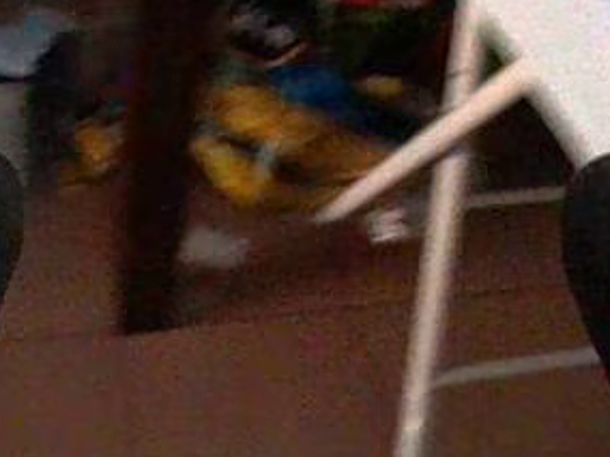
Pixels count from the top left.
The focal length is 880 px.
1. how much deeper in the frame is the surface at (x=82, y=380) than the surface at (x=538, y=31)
Roughly 25.0 inches.
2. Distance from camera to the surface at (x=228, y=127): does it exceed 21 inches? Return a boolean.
True
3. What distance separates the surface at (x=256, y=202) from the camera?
Somewhere near 37.1 inches.
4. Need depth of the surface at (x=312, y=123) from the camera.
Somewhere near 34.8 inches.
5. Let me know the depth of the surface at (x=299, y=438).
35.9 inches or so.
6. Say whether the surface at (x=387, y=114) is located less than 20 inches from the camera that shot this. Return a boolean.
False
